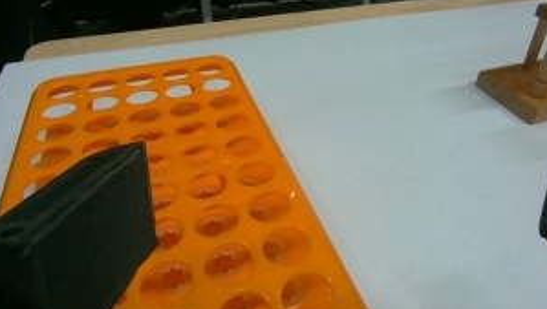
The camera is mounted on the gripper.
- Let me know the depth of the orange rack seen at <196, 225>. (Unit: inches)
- 6.6 in
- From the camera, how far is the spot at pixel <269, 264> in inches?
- 5.9 in
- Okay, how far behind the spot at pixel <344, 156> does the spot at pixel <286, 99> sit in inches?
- 2.3 in
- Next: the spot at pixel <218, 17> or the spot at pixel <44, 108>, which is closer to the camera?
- the spot at pixel <44, 108>
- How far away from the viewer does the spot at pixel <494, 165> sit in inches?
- 10.3 in
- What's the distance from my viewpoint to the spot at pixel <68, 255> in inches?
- 2.6 in
